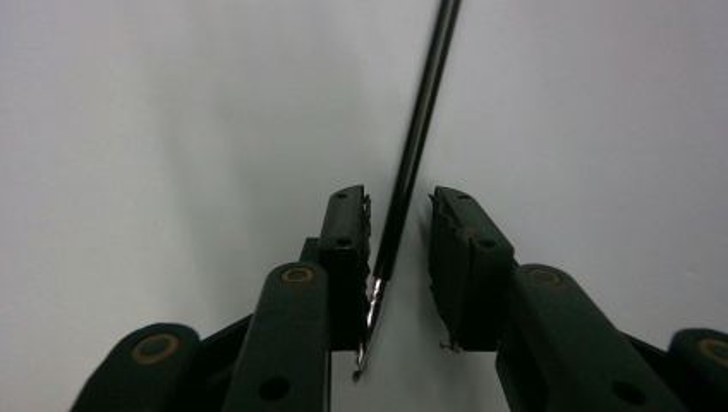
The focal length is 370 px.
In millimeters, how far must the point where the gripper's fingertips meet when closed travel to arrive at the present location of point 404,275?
16

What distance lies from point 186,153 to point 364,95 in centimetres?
6.5

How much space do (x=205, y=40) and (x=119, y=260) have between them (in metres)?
0.085

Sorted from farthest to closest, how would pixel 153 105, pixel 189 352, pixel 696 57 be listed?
pixel 153 105
pixel 696 57
pixel 189 352

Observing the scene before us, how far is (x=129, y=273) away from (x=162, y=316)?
2.0 centimetres

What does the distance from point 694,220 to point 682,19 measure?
2.18 inches

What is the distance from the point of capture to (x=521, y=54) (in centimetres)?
10.9

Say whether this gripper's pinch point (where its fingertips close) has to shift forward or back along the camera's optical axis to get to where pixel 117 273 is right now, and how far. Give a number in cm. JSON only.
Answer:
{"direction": "forward", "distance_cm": 2.4}

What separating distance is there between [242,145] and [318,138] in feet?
0.087

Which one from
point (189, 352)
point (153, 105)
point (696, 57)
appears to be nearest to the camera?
point (189, 352)

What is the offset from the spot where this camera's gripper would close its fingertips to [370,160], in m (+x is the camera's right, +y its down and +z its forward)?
(-0.008, -0.022, 0.005)

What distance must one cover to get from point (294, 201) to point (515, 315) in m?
0.079

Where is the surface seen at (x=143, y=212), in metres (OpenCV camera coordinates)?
(-0.080, 0.002, 0.134)

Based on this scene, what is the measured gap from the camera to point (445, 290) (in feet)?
0.283

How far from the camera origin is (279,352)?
0.053m

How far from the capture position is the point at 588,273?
110 millimetres

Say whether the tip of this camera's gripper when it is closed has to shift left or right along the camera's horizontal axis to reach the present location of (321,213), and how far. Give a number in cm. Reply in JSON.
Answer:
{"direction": "left", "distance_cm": 2.3}

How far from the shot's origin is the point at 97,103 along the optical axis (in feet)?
0.440

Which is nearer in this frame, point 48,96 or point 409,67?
point 409,67

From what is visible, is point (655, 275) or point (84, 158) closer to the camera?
point (655, 275)

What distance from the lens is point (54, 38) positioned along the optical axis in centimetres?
13.5

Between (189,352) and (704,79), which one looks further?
(704,79)

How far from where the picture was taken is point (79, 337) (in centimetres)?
14.3

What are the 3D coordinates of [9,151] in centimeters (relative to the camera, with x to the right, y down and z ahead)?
(-13.6, -2.1, 14.2)

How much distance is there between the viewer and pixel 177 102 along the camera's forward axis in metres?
0.129

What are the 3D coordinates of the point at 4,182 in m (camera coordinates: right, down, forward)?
(-0.140, -0.009, 0.144)

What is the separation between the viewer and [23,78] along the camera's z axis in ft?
0.455
